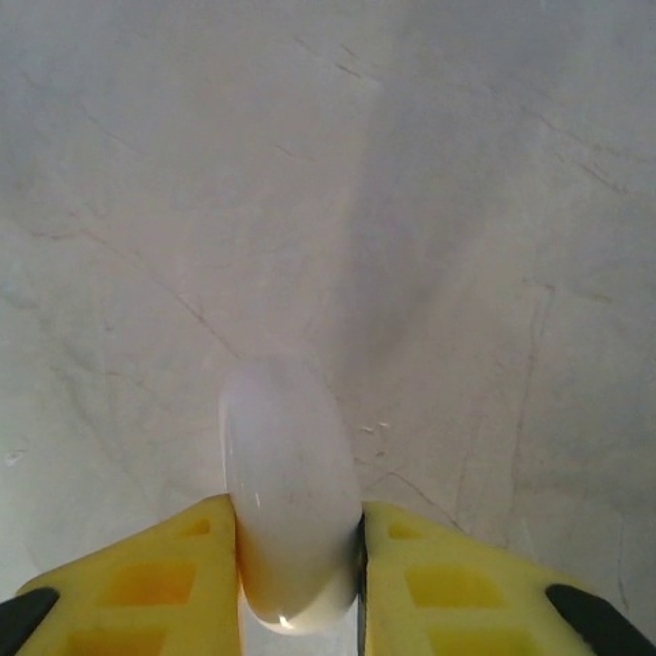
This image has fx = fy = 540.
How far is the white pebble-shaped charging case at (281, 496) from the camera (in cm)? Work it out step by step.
Real size: about 2.0 cm
Edge pixels: (232, 503), (358, 486)
Apparent size = sqrt((358 - 232)^2 + (503 - 486)^2) = 127 px
Depth = focal length * real size / apparent size = 540 * 2.0 / 127 = 8.5 cm
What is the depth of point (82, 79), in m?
0.204
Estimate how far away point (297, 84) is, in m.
0.154
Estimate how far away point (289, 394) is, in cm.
8.8
